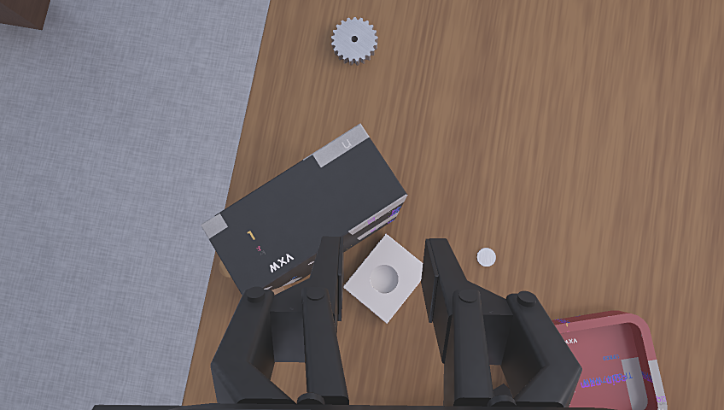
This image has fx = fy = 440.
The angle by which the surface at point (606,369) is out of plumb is 90 deg.
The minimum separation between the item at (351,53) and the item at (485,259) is 22.2 cm.
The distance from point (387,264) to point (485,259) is 9.6 cm.
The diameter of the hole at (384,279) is 2.7 cm.
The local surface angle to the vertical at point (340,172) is 90 deg.
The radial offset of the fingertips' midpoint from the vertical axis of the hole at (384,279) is 2.3 cm.
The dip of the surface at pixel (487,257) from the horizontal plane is 0 deg.
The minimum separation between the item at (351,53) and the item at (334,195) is 11.7 cm.
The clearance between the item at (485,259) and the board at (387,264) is 4.8 cm.
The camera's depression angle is 83 deg.
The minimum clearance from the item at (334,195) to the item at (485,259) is 8.7 cm.
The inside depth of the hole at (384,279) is 0.7 cm.
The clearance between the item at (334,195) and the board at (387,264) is 0.7 cm.
